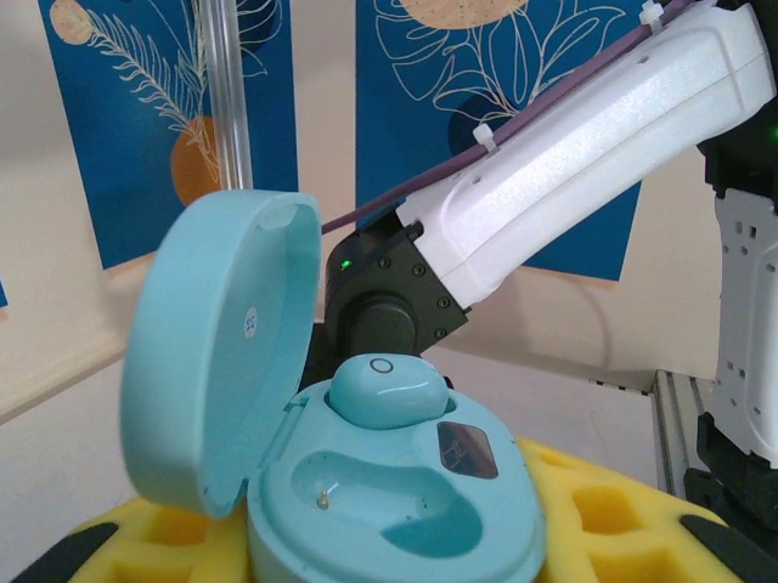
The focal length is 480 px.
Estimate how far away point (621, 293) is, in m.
0.676
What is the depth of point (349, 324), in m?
0.229
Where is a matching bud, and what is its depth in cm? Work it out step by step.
Location: (387, 391)
Endpoints: (328, 391), (447, 391)
Size in the image = 447 - 328 = 119 px
True size ≈ 2.1 cm
Distance = focal length × true size / size in the image = 480 × 2.1 / 119 = 8.5 cm
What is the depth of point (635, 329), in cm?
68.7
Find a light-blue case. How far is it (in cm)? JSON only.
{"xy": [401, 516], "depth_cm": 6.4}
